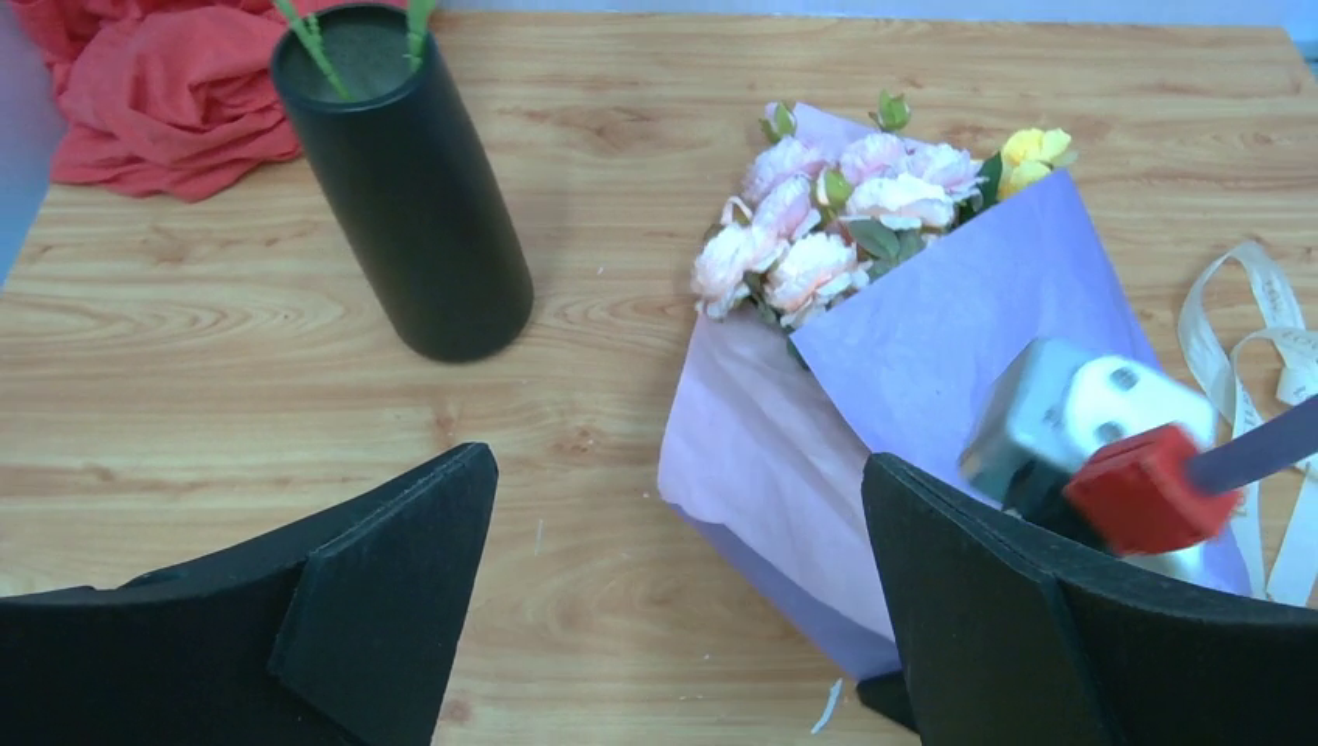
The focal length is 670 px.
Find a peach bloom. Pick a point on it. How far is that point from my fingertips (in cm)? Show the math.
Where the fingertips would meet: at (667, 463), depth ≈ 14.9 cm
Peach bloom: at (788, 159), depth ≈ 48.7 cm
Forward = object depth - fingertip depth = 48.7 - 14.9 = 33.8 cm
Right of the fingertips ≈ 8.6 cm
Down from the fingertips ≈ -17.9 cm
Distance = sqrt(forward^2 + right^2 + down^2) = sqrt(33.8^2 + 8.6^2 + (-17.9)^2) = 39.2 cm
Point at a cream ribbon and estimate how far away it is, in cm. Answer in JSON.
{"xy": [1214, 361], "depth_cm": 48.0}
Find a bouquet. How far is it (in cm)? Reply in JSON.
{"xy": [903, 255], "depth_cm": 43.5}
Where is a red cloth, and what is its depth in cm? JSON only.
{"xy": [157, 62], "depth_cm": 45.5}
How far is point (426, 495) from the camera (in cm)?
11.9
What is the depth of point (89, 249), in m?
0.485
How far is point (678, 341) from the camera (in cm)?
47.3
